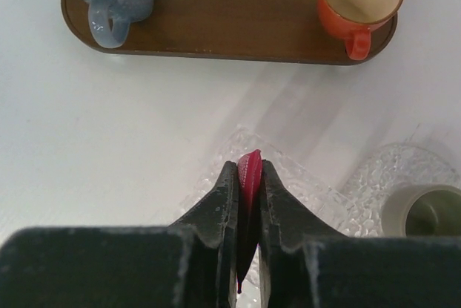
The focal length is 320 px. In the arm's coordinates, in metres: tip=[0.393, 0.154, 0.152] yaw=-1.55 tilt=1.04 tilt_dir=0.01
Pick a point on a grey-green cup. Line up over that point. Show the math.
Grey-green cup: pixel (438, 213)
Where the gripper would land: (248, 172)
Error right in the image ≈ 0.162 m
Error up in the image ≈ -0.036 m
Image right, in the arm's axes = (cos(yaw), sin(yaw)) = (cos(-1.55), sin(-1.55)) = (0.021, -1.000)
Image up, in the arm's axes = (-sin(yaw), cos(yaw)) = (1.000, 0.021)
Move = error right · image right + error up · image up = 0.162 · (0.021, -1.000) + (-0.036) · (1.000, 0.021) = (-0.033, -0.163) m
Target = tip + move = (0.393, 0.154) + (-0.033, -0.163) = (0.360, -0.009) m
Length of the move = √((-0.033)² + (-0.163)²) = 0.166 m
Already lined up (within 0.02 m)? 0.166 ≥ 0.02, so no
